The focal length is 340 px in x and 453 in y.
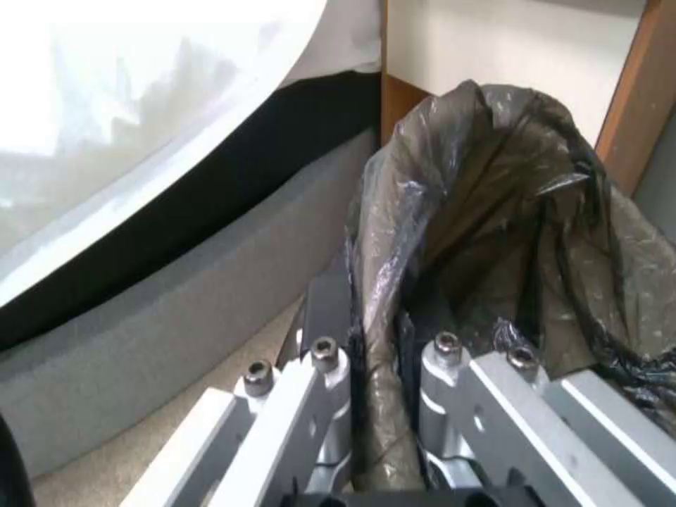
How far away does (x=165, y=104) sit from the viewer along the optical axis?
376 millimetres

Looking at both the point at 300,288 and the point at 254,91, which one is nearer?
the point at 254,91

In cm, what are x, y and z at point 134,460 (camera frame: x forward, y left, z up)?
(54.7, 32.1, -24.2)

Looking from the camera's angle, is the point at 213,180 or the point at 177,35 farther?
the point at 213,180

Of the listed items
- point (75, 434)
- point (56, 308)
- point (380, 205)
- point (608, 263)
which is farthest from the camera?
point (75, 434)

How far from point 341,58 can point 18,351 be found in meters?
0.538

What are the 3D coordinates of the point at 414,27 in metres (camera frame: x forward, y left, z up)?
(0.545, -0.124, 0.274)

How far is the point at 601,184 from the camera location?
16.8 cm

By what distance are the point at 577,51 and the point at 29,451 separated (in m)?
0.796

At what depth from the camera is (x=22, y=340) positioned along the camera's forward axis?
42.2 centimetres

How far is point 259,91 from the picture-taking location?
425 millimetres

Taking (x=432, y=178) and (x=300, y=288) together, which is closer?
(x=432, y=178)

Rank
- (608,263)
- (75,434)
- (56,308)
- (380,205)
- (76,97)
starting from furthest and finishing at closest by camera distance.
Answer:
(75,434) > (56,308) > (76,97) > (608,263) > (380,205)

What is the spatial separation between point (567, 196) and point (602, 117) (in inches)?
11.58

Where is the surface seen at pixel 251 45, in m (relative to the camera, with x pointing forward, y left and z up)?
(0.406, 0.099, 0.188)

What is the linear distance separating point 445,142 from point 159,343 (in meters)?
0.522

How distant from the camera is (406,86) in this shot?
64.7 centimetres

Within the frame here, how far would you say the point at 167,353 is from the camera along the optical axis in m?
0.547

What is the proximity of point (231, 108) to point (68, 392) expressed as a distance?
1.208 feet

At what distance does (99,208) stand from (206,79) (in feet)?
0.513

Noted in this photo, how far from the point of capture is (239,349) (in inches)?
25.76

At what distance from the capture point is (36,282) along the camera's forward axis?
0.356m

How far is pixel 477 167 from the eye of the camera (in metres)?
0.157
